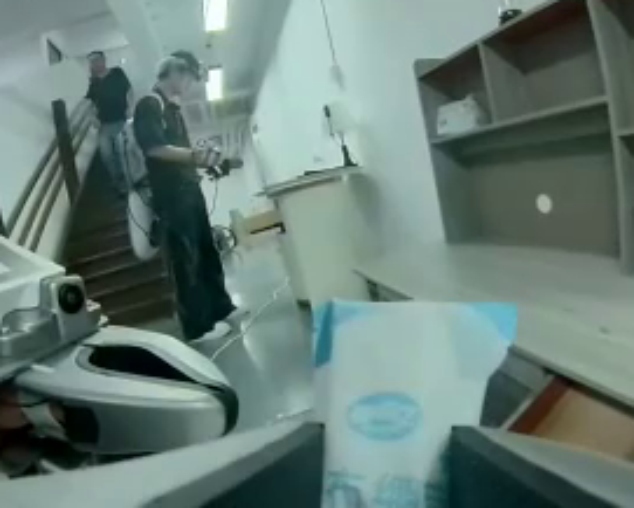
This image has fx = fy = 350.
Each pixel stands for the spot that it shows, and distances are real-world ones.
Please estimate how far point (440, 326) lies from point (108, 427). 0.15 meters.
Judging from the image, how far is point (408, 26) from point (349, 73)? 0.63 meters.
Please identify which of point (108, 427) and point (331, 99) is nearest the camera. Point (108, 427).
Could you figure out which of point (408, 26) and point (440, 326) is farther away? Point (408, 26).
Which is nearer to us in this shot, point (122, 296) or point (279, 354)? Point (279, 354).
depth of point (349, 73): 1.78 meters.
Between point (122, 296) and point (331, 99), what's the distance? 2.31 meters.
